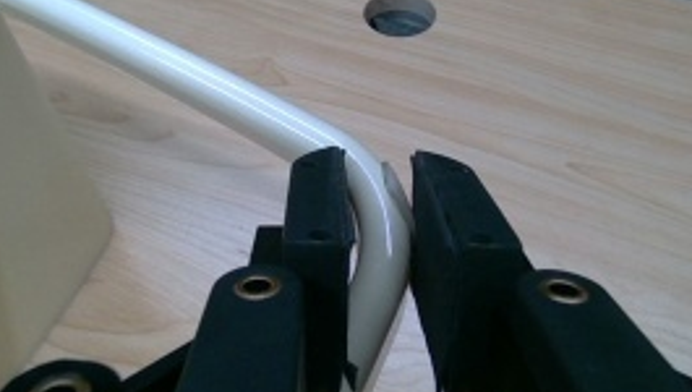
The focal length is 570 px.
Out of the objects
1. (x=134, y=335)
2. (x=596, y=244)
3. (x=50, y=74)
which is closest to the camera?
(x=134, y=335)

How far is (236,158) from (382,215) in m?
0.242

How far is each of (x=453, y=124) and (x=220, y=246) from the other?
0.151 m

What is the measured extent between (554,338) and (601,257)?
247mm

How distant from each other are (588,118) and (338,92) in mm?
150

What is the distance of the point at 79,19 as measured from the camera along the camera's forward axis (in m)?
0.115

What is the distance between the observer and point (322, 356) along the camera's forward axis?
0.078 m

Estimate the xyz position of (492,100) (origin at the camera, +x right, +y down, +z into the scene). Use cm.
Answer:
(8.9, -5.8, 34.5)

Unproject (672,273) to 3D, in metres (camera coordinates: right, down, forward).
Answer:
(0.158, 0.037, 0.282)

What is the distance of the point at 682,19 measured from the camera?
1.250 ft

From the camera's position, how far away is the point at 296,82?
356 millimetres

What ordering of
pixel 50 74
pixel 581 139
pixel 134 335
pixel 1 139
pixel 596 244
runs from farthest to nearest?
pixel 50 74 > pixel 581 139 > pixel 596 244 > pixel 134 335 > pixel 1 139

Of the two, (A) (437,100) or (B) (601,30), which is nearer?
(A) (437,100)

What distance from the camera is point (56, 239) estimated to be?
0.251 meters

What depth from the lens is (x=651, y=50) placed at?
14.38 inches

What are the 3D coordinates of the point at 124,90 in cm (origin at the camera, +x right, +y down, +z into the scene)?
(-14.2, -6.8, 35.5)

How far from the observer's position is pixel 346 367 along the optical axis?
0.080 metres

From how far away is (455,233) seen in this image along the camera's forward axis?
0.077m

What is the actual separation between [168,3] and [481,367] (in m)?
0.392

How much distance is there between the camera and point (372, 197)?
0.308 ft

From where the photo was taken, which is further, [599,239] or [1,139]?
[599,239]

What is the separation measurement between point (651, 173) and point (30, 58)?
39.5 cm

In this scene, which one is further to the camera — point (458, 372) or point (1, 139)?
point (1, 139)
